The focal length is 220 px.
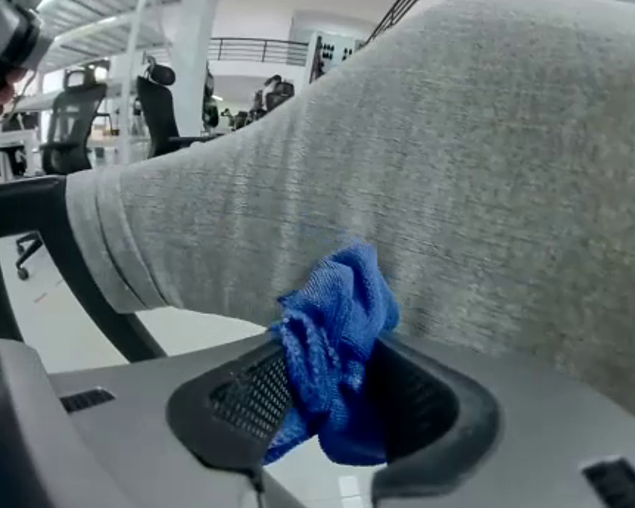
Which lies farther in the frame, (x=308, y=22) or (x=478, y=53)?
(x=308, y=22)

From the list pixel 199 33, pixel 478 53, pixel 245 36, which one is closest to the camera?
pixel 478 53

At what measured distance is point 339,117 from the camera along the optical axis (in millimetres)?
114

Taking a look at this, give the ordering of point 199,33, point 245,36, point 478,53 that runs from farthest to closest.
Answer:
point 245,36
point 199,33
point 478,53

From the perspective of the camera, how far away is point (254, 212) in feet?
0.457

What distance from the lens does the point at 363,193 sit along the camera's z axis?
123mm

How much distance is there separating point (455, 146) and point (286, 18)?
9.084 meters

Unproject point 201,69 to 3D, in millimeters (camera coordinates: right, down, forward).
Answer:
(-1055, -1549, 1444)

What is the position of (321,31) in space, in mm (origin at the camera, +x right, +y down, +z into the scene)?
(2, -8337, 6020)

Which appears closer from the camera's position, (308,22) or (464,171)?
(464,171)

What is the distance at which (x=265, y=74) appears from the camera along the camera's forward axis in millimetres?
5821

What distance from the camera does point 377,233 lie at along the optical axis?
0.416 ft

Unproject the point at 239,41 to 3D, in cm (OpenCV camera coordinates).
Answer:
(-275.8, -682.8, 525.8)

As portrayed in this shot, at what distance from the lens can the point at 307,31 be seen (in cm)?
581.1

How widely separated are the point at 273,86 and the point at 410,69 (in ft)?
12.323

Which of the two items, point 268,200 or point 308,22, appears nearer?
point 268,200

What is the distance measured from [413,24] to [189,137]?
4.698 ft

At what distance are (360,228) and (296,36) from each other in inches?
383.12

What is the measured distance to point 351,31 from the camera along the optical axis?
5.841 m

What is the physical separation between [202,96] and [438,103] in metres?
2.311

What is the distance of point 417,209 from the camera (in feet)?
0.367

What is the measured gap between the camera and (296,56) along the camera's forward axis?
589.9 cm

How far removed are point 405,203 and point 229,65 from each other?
8.723 m
